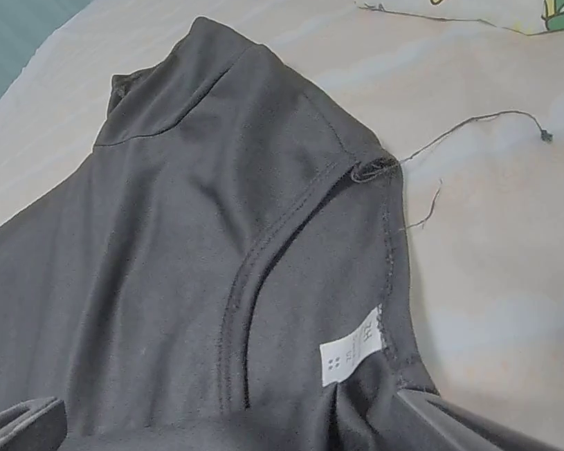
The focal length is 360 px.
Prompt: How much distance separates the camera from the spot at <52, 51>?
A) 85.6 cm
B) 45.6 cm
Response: A

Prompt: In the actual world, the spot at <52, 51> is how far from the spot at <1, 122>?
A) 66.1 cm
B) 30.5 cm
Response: B

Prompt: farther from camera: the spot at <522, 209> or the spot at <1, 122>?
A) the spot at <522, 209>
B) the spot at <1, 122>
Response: B

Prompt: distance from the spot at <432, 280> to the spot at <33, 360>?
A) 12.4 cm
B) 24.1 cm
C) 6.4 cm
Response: B

